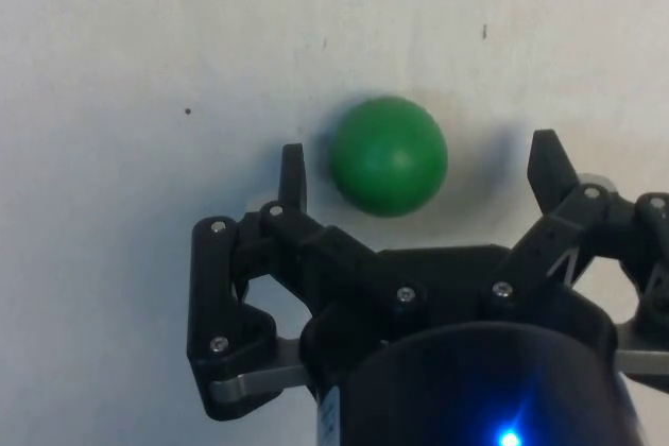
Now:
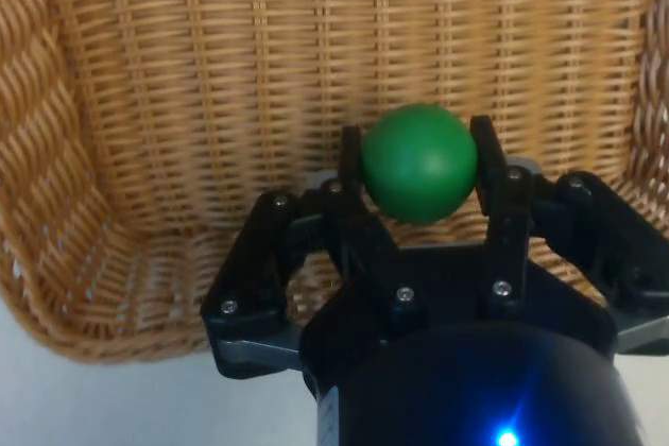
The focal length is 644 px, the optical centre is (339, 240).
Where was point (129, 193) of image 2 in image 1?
out of view
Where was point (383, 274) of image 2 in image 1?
moved
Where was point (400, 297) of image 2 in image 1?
moved
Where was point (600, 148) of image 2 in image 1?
out of view
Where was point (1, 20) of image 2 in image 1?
out of view
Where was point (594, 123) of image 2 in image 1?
out of view
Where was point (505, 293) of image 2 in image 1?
moved
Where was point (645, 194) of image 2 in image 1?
out of view
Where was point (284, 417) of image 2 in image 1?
[237, 43]
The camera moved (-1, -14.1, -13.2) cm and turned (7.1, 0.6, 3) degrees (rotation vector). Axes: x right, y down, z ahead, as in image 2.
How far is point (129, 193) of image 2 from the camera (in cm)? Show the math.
Same point in image 1: out of view, so can't triangulate
Depth ≈ 29.0 cm
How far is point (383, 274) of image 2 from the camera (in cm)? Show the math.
Same point in image 1: it moved, so can't triangulate
Depth ≈ 14.2 cm
